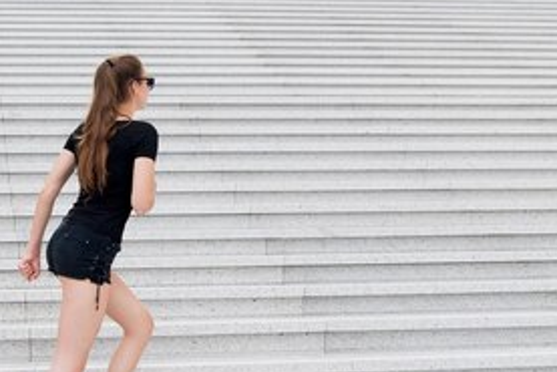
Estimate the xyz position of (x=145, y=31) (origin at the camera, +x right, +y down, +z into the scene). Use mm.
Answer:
(-1189, -1385, 8775)

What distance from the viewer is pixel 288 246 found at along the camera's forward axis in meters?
5.27

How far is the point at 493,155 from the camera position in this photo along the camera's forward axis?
21.4 feet

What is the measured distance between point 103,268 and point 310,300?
1.72 metres

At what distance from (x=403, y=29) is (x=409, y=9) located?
35.1 inches

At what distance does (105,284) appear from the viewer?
3.23 metres

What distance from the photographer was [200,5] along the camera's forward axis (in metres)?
9.84

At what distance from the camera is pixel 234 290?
4650mm

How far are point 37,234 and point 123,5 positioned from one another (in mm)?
6538

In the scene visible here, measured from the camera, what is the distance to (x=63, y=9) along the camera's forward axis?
935 cm

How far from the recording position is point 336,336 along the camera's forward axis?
14.7 feet

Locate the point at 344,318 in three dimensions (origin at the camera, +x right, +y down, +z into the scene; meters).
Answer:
(0.30, 0.62, 4.60)

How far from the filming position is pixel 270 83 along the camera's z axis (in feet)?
24.9

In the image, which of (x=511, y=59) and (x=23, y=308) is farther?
(x=511, y=59)

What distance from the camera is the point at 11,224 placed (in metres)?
5.31

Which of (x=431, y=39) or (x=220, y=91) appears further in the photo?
(x=431, y=39)

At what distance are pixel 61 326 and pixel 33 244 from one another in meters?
0.35

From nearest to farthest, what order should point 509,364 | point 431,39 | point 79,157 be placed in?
point 79,157
point 509,364
point 431,39

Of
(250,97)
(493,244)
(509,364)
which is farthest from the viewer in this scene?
(250,97)

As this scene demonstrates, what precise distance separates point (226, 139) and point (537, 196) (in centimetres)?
199

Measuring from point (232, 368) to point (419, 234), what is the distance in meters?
1.62

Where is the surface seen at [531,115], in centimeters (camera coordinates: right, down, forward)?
(177, -49, 712)

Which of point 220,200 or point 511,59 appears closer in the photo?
point 220,200
